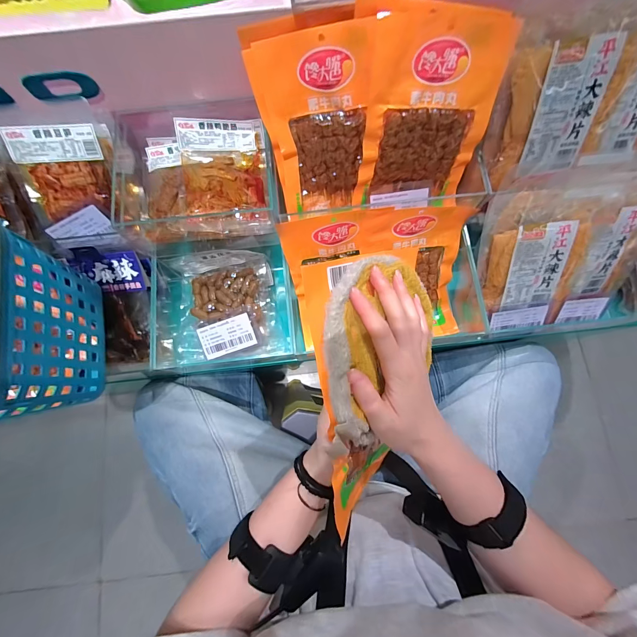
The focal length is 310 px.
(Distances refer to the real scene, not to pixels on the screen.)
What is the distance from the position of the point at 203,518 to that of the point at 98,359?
0.891 feet

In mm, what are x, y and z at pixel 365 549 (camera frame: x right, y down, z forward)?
(52, 253, 337)

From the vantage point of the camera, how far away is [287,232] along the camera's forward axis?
0.441m

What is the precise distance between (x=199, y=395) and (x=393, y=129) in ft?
1.645

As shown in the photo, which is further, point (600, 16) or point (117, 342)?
point (117, 342)

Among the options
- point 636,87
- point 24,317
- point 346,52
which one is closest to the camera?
point 24,317

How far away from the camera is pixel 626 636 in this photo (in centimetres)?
21.5

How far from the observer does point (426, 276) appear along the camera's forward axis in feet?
1.684

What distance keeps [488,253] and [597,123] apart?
7.87 inches

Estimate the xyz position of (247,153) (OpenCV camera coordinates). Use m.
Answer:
(-0.109, -0.253, 0.473)

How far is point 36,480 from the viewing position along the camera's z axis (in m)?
1.202

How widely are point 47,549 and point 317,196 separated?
1887 mm

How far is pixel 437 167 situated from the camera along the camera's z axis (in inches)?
17.16

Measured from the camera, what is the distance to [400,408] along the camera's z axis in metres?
0.253

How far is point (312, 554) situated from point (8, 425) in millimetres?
1163

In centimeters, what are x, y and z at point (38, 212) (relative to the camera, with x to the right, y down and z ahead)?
(-39.6, -15.0, 43.7)

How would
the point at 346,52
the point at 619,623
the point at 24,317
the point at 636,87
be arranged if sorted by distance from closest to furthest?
1. the point at 619,623
2. the point at 24,317
3. the point at 346,52
4. the point at 636,87

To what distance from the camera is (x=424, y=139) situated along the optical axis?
0.400 m

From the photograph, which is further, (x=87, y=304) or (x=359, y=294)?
(x=87, y=304)

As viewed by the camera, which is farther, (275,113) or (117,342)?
(117,342)

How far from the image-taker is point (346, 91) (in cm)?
37.5

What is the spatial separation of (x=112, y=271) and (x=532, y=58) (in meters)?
0.606

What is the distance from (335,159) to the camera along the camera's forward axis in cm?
42.5
